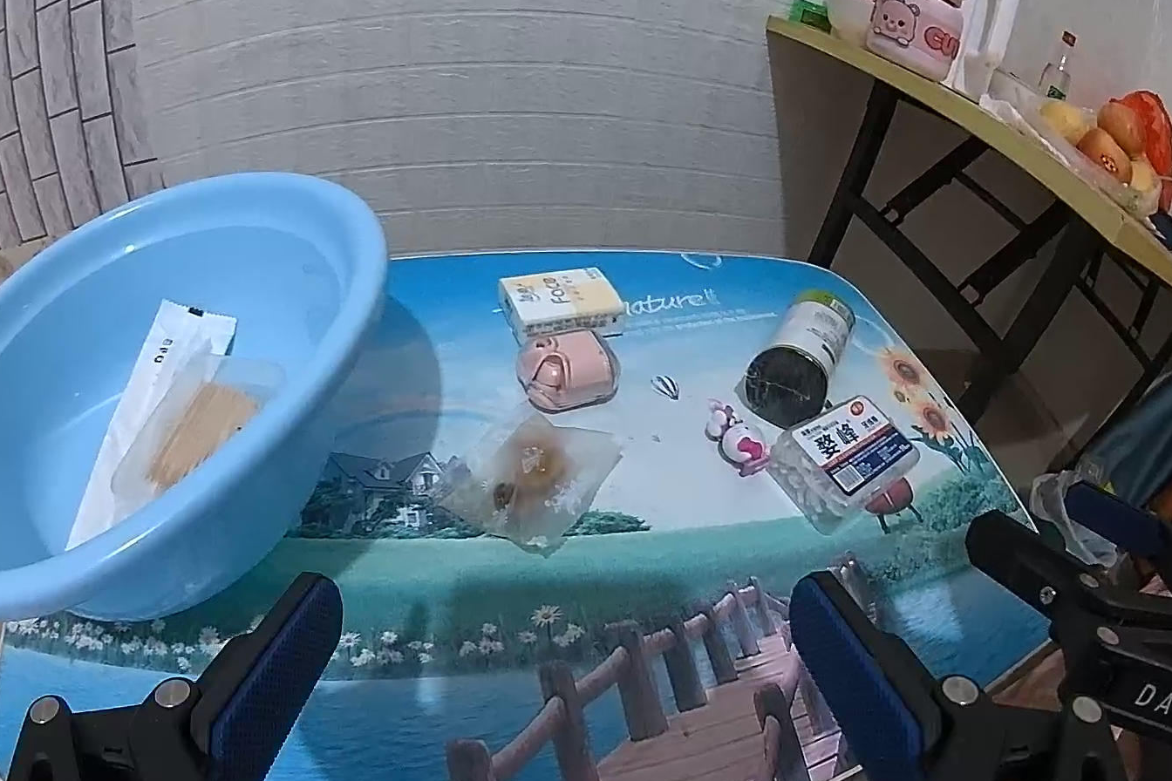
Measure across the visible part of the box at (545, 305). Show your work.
Actual span ≈ 6.8 cm
Endpoints: (503, 309), (621, 299)
Span in the image = √((621 - 503)² + (309 - 299)²) = 118 px
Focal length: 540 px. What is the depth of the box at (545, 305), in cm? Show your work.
Distance from the camera = focal length · actual span / span in the image = 540 · 6.8 / 118 = 31.1 cm
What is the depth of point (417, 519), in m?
0.218
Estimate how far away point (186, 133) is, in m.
0.548
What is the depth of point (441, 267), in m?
0.351
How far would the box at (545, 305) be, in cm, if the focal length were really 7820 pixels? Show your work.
Distance from the camera = focal length · actual span / span in the image = 7820 · 6.8 / 118 = 450.6 cm
